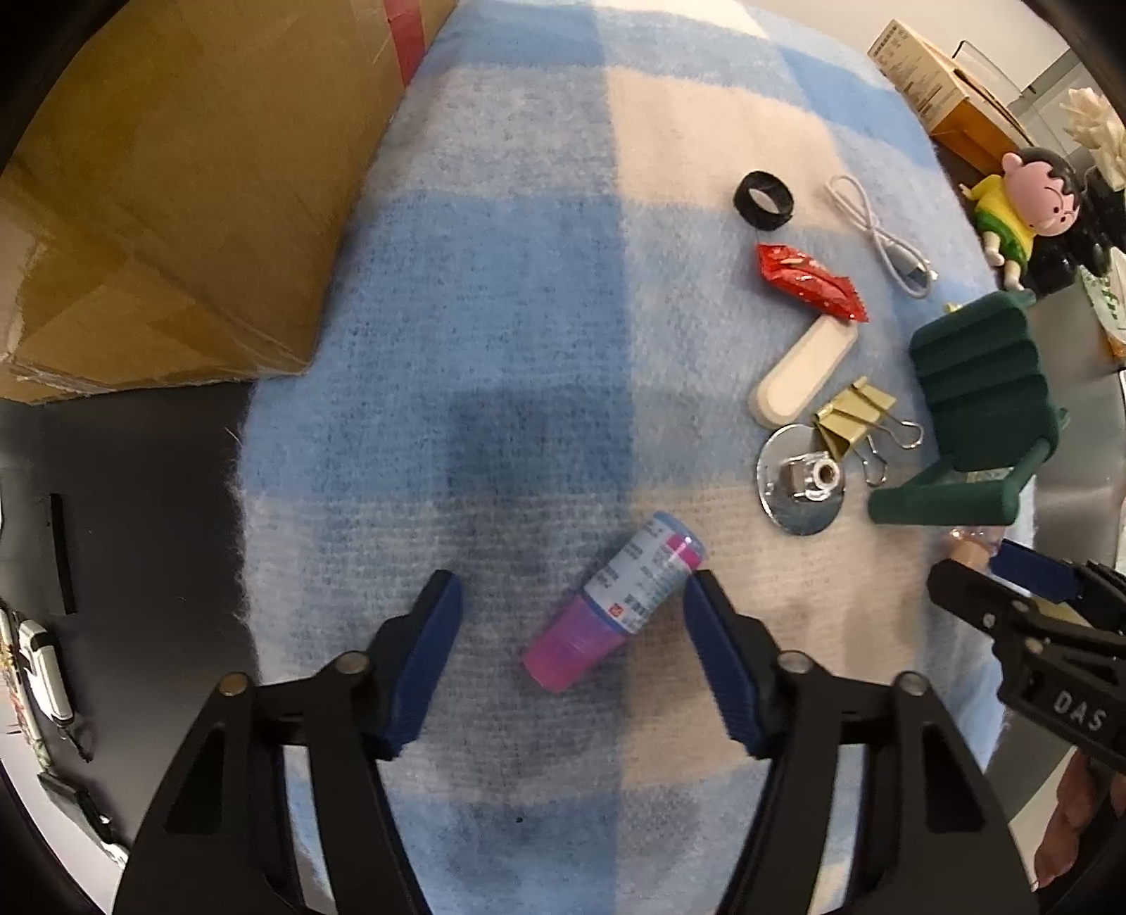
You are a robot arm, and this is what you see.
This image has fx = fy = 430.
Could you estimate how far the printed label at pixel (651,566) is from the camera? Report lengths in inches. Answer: 4.2 in.
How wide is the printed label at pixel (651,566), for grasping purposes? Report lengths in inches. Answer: 0.7 in.
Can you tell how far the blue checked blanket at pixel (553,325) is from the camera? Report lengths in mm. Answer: 128 mm.
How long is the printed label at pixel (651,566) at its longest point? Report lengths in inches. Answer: 1.1 in.
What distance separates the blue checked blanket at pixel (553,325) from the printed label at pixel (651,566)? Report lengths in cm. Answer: 7.6 cm.
